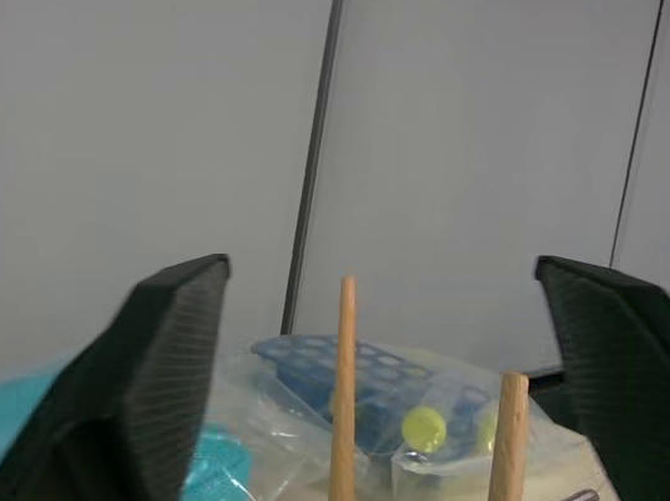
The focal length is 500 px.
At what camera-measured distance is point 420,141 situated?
849mm

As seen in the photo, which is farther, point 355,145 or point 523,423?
point 355,145

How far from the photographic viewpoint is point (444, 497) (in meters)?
0.47

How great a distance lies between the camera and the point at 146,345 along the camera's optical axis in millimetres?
65

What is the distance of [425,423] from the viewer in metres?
0.41

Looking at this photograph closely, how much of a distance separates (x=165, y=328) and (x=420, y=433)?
1.232ft

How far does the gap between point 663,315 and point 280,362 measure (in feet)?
1.68

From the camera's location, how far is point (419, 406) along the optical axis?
43.3 cm

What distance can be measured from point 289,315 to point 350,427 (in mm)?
680

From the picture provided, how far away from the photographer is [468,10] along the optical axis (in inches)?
32.82

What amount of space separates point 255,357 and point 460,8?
2.179ft

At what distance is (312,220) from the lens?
0.80 metres

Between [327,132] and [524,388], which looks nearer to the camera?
[524,388]

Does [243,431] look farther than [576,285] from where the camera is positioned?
Yes

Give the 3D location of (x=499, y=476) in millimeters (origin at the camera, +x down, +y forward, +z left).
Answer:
(56, 122, -40)

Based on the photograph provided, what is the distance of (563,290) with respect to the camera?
0.304 feet

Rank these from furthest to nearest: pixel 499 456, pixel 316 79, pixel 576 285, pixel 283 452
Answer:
1. pixel 316 79
2. pixel 283 452
3. pixel 499 456
4. pixel 576 285

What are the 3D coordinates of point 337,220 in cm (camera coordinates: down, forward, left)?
(-5.0, 81.7, -0.4)

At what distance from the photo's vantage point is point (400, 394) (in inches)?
18.20

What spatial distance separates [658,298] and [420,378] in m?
0.46

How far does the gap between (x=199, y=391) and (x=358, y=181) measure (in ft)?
2.46

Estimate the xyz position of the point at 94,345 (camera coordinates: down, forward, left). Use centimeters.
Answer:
(1.3, 6.7, 3.2)

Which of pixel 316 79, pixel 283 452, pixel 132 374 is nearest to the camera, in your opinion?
pixel 132 374
